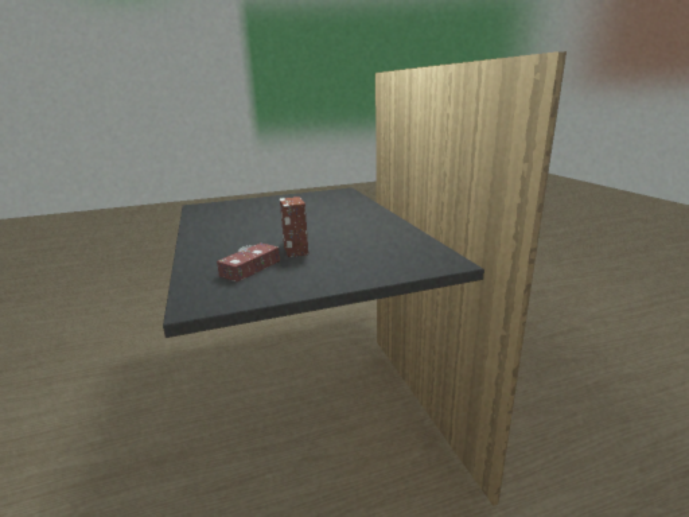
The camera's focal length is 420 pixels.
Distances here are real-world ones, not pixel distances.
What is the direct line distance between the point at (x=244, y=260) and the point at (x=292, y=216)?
About 6.8 in
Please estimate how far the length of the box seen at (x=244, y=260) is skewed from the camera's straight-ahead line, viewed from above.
About 35 degrees
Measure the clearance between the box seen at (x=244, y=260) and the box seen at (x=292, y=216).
About 1.2 in
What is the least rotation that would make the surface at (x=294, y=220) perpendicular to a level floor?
About 0 degrees
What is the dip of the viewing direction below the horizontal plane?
About 22 degrees
